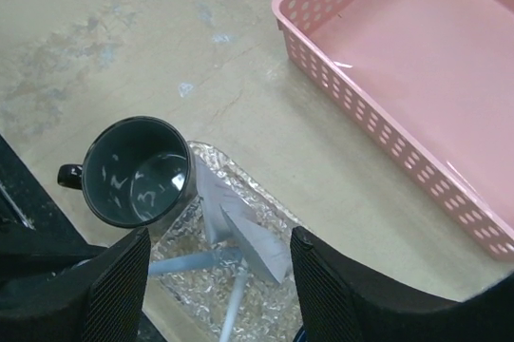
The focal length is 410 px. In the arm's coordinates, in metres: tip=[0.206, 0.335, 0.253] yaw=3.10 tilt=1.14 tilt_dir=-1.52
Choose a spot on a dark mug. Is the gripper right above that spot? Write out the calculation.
Dark mug: pixel (134, 178)
Where the gripper would land: (248, 253)
Offset right in the picture ~ -0.132 m
Offset up in the picture ~ 0.092 m
Picture right, in the arm's axes = (cos(yaw), sin(yaw)) = (cos(3.10), sin(3.10)) = (-0.999, 0.042)
Picture up, in the arm's axes = (-sin(yaw), cos(yaw)) = (-0.042, -0.999)
Move = offset right * picture right + offset up * picture up = -0.132 * (-0.999, 0.042) + 0.092 * (-0.042, -0.999) = (0.128, -0.097) m
Goal = tip + move = (0.206, 0.335) + (0.128, -0.097) = (0.334, 0.238) m
Length of the move = sqrt(0.128**2 + (-0.097)**2) = 0.161 m
Lined up (within 0.02 m)? 0.161 >= 0.02, so no
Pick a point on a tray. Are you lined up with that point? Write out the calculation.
Tray: pixel (455, 37)
Where the gripper would land: (248, 253)
Offset right in the picture ~ 0.190 m
Offset up in the picture ~ 0.215 m
Picture right, in the arm's axes = (cos(yaw), sin(yaw)) = (cos(3.10), sin(3.10)) = (-0.999, 0.042)
Picture up, in the arm's axes = (-sin(yaw), cos(yaw)) = (-0.042, -0.999)
Move = offset right * picture right + offset up * picture up = 0.190 * (-0.999, 0.042) + 0.215 * (-0.042, -0.999) = (-0.199, -0.207) m
Goal = tip + move = (0.206, 0.335) + (-0.199, -0.207) = (0.007, 0.128) m
Length of the move = sqrt((-0.199)**2 + (-0.207)**2) = 0.287 m
Lined up (within 0.02 m)? 0.287 >= 0.02, so no
